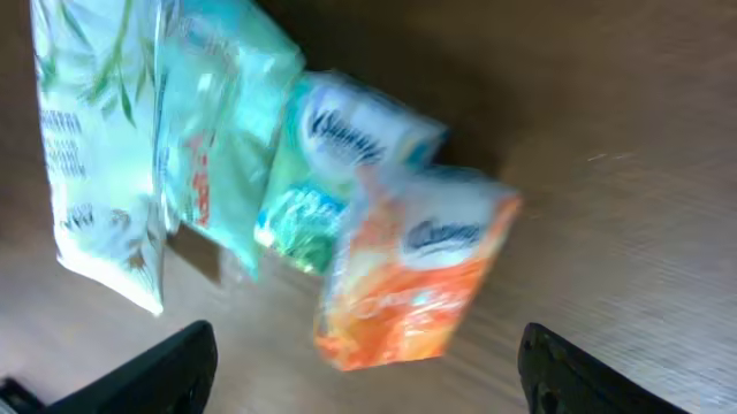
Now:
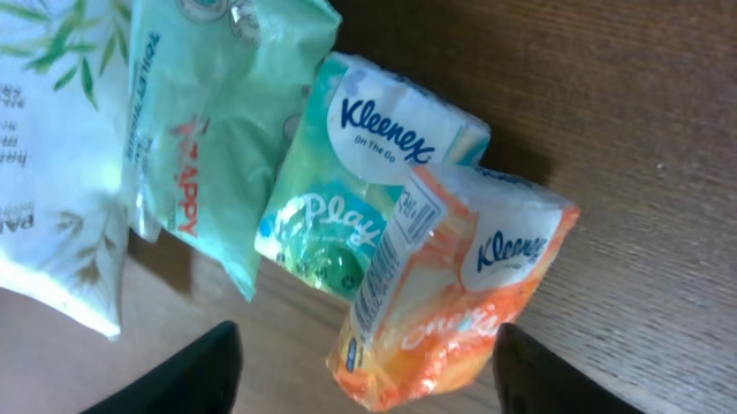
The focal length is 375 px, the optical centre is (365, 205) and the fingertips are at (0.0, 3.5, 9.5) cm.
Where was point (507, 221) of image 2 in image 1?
[435, 209]
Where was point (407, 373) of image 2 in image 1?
[368, 338]
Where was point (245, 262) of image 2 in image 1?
[250, 249]
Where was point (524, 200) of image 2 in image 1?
[454, 191]
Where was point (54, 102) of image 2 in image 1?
[103, 125]
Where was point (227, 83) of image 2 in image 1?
[224, 103]
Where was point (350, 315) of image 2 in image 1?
[322, 291]
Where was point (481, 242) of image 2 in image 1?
[411, 227]
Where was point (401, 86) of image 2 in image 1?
[357, 99]
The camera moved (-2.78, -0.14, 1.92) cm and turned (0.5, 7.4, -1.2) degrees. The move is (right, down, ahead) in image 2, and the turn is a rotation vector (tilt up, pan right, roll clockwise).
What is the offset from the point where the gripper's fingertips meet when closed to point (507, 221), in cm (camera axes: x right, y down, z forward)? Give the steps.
Match in image 1: (435, 209)
Lens distortion: small
Without the rotation = (435, 209) rotated by (-0.5, -7.4, 1.2) degrees = (386, 213)
Shift in x = 386 − 507 = -121 px
Pixels from centre = 386 − 365 = 21 px
Depth = (focal length × move right − pixels from centre × move ahead) ÷ shift = (375 × (-2.78) − 21 × 1.92) ÷ (-121) = (-1042.5 − 40.32) ÷ (-121) = -1082.82 ÷ (-121) = 8.9 cm
Right of the camera = (x − centre x) × depth ÷ focal length = (507 − 365) × 8.9 ÷ 375 = 3.4 cm
Down from the camera = (y − centre y) × depth ÷ focal length = (221 − 205) × 8.9 ÷ 375 = 0.4 cm
Offset = (right, down, depth) − fingertips = (3.4, 0.4, 8.9) − (0.0, 3.5, 9.5) = (3.4, -3.1, -0.6) cm
If I closed now, would that point be between the fingertips? no
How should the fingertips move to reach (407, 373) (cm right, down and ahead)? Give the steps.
Match in image 1: (368, 338)
Lens distortion: small
Without the rotation = (368, 338) rotated by (-0.5, -7.4, 1.2) degrees = (316, 342)
Shift in x = 316 − 407 = -91 px
Pixels from centre = 316 − 365 = -49 px
Depth = (focal length × move right − pixels from centre × move ahead) ÷ shift = (375 × (-2.78) − (-49) × 1.92) ÷ (-91) = (-1042.5 − (-94.08)) ÷ (-91) = -948.42 ÷ (-91) = 10.4 cm
Right of the camera = (x − centre x) × depth ÷ focal length = (407 − 365) × 10.4 ÷ 375 = 1.2 cm
Down from the camera = (y − centre y) × depth ÷ focal length = (373 − 205) × 10.4 ÷ 375 = 4.7 cm
Offset = (right, down, depth) − fingertips = (1.2, 4.7, 10.4) − (0.0, 3.5, 9.5) = (1.2, 1.2, 0.9) cm
If I closed now, would that point be between the fingertips? maybe
